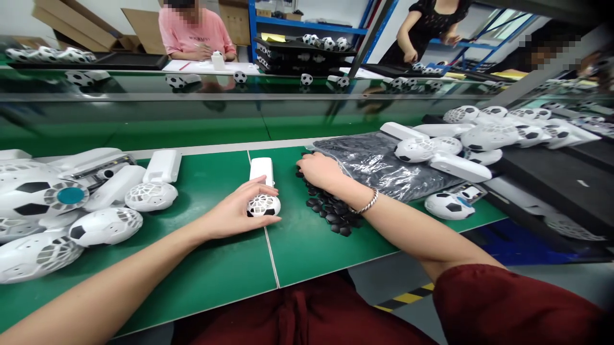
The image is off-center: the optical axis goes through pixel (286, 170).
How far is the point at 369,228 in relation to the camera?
275mm

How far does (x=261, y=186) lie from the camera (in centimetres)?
23.4

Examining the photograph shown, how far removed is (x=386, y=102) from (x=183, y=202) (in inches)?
97.58

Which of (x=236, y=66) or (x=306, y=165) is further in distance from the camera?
(x=236, y=66)

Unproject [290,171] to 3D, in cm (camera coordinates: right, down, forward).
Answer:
(1.0, 0.4, 34.5)

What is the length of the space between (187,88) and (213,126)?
69.1 cm

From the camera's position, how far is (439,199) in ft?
0.921

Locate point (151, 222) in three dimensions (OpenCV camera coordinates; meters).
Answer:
(-0.224, 0.116, 0.248)

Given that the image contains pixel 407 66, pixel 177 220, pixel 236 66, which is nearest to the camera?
pixel 177 220

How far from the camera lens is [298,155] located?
1.249ft

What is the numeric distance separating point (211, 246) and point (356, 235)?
0.789 ft

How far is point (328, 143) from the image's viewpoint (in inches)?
14.71

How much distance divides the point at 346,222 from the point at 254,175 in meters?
0.210

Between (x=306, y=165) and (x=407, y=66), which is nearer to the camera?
(x=306, y=165)

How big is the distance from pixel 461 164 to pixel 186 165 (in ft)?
1.864

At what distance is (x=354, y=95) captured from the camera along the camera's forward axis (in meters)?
2.860

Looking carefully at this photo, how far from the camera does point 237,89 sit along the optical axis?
2.635 ft

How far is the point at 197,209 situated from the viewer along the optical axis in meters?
0.274

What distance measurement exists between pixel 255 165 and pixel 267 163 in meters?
0.026

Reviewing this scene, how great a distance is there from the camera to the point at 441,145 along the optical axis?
1.003 ft

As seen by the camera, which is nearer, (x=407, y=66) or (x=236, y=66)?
(x=236, y=66)

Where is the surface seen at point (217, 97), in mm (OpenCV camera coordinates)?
(-585, -819, 1260)

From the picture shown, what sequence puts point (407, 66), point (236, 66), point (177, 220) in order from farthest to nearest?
point (407, 66), point (236, 66), point (177, 220)
